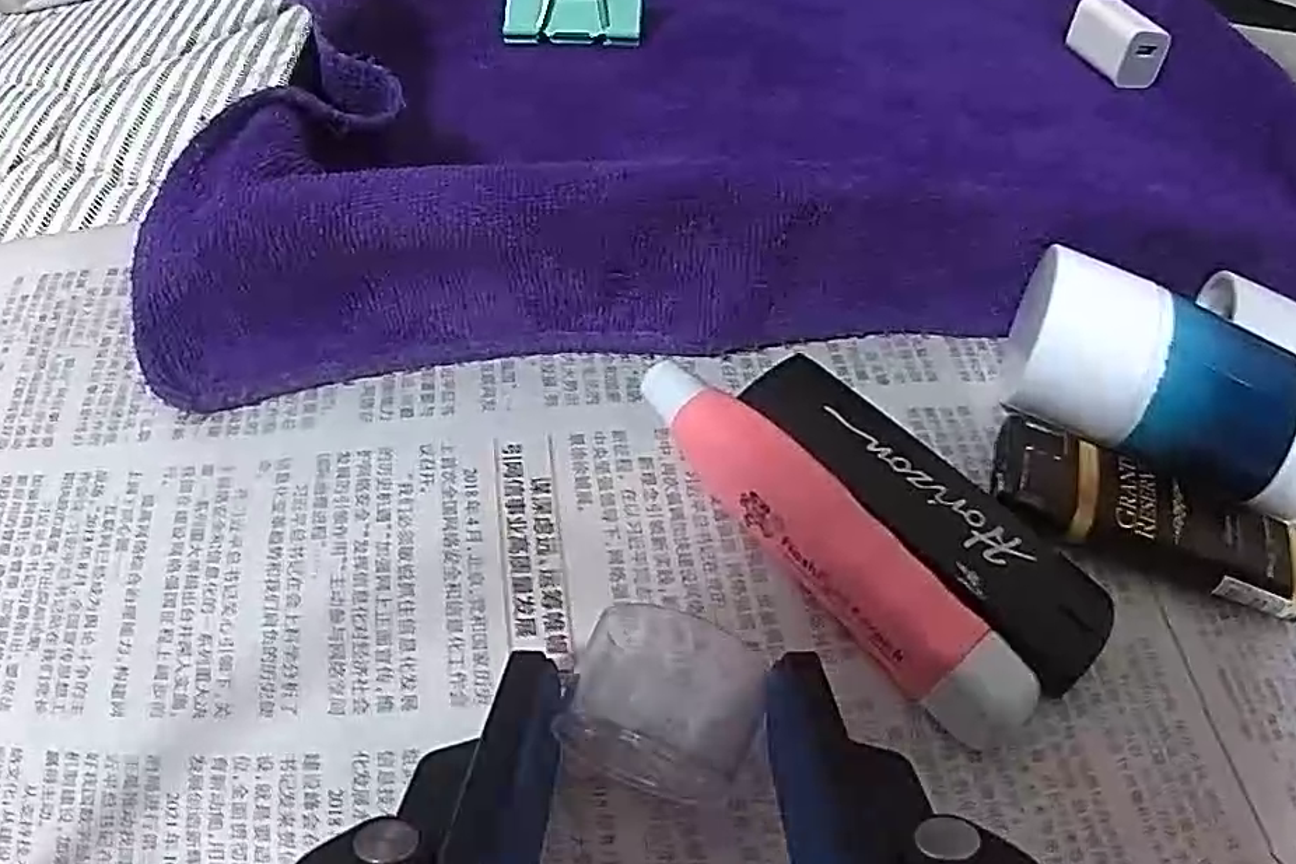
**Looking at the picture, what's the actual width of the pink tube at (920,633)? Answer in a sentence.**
The span of the pink tube at (920,633) from edge to edge is 1.6 centimetres.

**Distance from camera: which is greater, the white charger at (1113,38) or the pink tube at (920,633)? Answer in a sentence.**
Ranking the white charger at (1113,38) and the pink tube at (920,633) by depth, the farther comes out as the white charger.

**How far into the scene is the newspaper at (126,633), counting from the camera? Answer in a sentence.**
The camera sees the newspaper at (126,633) at a depth of 12.7 centimetres.

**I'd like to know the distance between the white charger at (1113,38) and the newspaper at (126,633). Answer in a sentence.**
Measured point to point, the white charger at (1113,38) and the newspaper at (126,633) are 34.3 centimetres apart.

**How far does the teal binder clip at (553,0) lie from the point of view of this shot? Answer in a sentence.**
The depth of the teal binder clip at (553,0) is 23.3 centimetres.

